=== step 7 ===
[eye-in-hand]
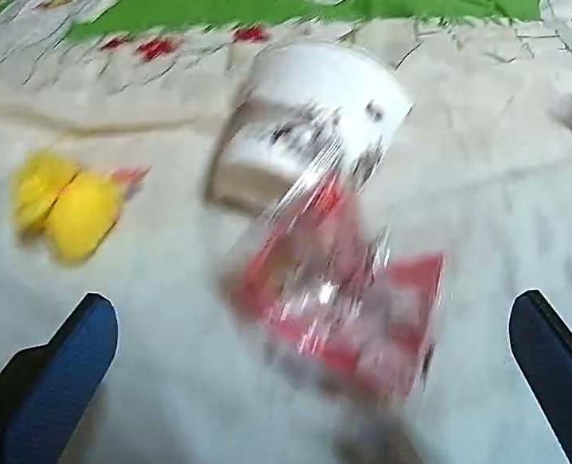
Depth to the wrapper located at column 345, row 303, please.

about 18.0 cm

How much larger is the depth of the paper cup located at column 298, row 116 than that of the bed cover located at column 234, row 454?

about 5.0 cm

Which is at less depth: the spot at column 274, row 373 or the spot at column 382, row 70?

the spot at column 274, row 373

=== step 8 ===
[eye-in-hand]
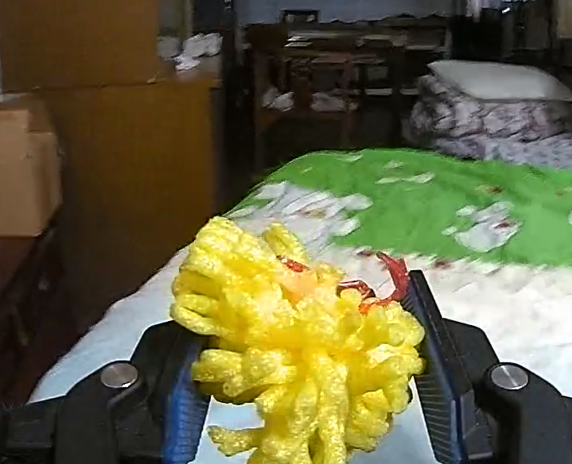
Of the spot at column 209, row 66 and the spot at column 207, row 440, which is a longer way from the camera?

the spot at column 209, row 66

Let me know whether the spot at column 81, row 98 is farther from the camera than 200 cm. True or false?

false

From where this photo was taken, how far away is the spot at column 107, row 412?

about 7.2 cm

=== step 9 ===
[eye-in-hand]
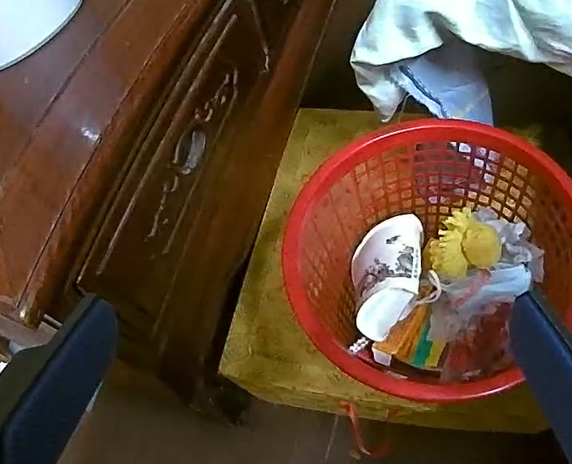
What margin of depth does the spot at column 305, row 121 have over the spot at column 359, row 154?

about 25.8 cm

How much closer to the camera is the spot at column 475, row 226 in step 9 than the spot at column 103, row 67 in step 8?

68.1 cm

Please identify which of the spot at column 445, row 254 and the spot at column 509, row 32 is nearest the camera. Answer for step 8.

the spot at column 445, row 254

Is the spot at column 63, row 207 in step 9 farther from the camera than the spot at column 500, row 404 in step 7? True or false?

true

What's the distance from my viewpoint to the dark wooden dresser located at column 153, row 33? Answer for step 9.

about 35.3 cm

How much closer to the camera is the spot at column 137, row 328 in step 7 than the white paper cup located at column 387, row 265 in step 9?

17.8 cm

